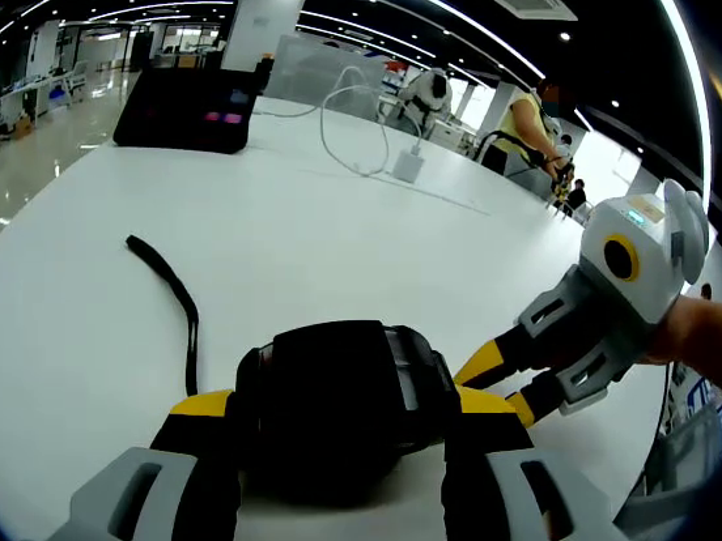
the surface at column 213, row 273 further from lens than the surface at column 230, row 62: Nope
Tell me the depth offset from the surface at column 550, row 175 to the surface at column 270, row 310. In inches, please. -41.5 inches
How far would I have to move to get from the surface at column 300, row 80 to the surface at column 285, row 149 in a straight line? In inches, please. 28.6 inches
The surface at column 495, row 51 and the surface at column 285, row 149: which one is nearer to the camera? The surface at column 285, row 149
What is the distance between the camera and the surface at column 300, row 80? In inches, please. 35.6 inches
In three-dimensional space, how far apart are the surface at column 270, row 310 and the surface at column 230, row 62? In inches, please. 212.6 inches
